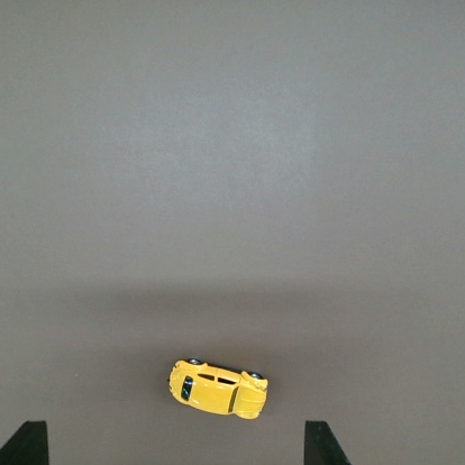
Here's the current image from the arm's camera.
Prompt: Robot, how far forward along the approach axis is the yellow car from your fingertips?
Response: 276 mm.

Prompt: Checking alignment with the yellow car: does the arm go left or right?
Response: Right.

